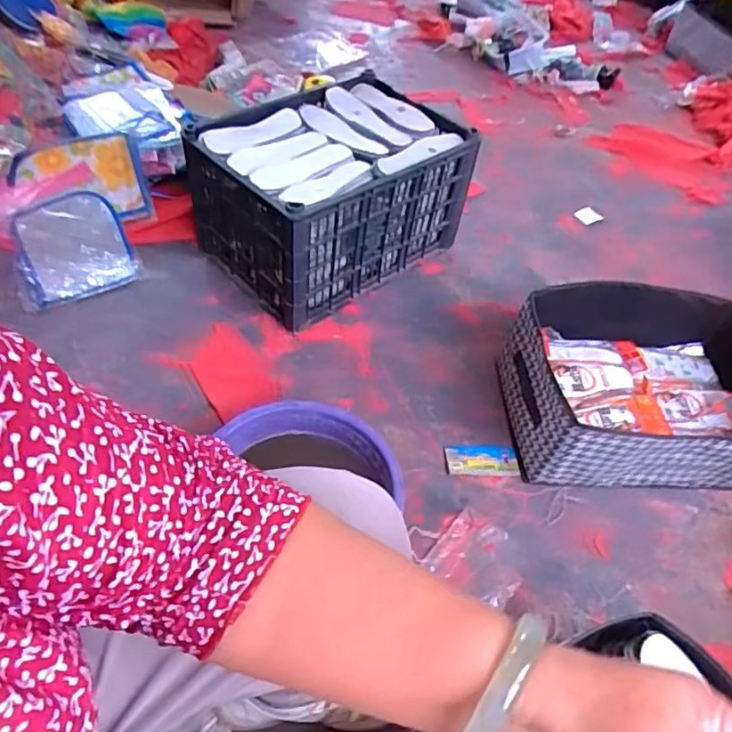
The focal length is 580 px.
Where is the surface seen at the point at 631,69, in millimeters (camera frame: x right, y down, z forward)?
(967, -1081, 2095)

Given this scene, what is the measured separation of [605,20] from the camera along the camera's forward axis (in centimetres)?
227.7

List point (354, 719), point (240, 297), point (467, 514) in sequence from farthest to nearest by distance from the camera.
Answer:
point (240, 297)
point (467, 514)
point (354, 719)

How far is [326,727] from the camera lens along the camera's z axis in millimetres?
690

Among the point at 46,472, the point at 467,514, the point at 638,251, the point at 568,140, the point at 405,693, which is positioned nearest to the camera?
the point at 46,472

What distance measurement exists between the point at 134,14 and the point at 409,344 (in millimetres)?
2025

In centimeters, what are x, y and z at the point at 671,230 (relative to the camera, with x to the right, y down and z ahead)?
(79.8, -35.5, 150.4)

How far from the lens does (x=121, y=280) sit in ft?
4.03

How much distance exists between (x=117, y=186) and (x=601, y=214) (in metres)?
1.21

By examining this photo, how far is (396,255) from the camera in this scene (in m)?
1.24

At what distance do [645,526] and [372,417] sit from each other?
1.556 ft

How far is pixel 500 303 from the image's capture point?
119.5cm

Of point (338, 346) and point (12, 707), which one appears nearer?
point (12, 707)

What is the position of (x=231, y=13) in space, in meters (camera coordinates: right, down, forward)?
(-0.546, -1.424, 2.321)

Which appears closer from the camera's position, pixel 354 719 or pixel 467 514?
pixel 354 719

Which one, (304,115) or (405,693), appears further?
(304,115)

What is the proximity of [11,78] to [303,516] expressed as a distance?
1.65 m

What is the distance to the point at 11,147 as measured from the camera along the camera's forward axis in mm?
1255

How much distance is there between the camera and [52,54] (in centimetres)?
161.4

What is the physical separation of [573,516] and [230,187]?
82.8cm

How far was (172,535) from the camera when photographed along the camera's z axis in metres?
0.28

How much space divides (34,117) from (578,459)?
5.024ft

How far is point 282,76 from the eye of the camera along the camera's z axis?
5.906 ft
